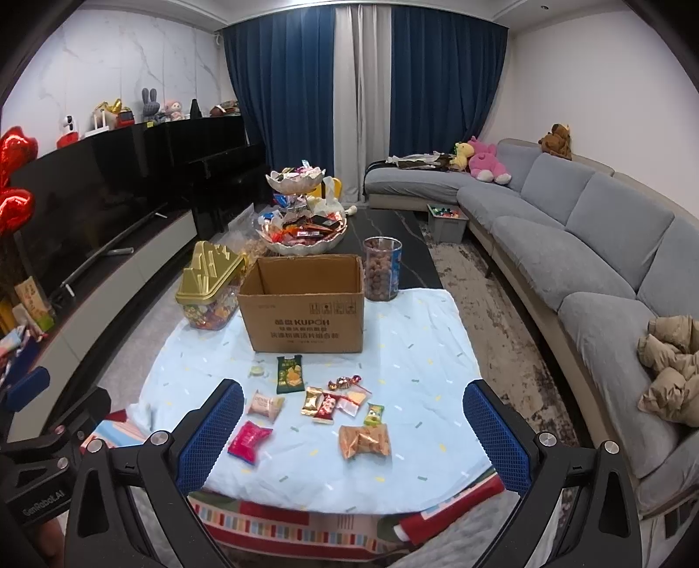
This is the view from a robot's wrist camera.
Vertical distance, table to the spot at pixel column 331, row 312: 11.3 cm
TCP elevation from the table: 30.8 cm
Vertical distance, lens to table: 41.5 cm
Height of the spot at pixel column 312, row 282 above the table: 8.4 cm
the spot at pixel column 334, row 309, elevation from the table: 11.8 cm
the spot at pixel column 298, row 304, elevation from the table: 13.2 cm
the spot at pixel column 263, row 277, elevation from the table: 10.5 cm
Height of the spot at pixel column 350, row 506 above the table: 0.0 cm
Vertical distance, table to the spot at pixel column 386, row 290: 3.1 cm
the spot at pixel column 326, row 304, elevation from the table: 13.1 cm
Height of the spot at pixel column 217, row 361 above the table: 0.0 cm
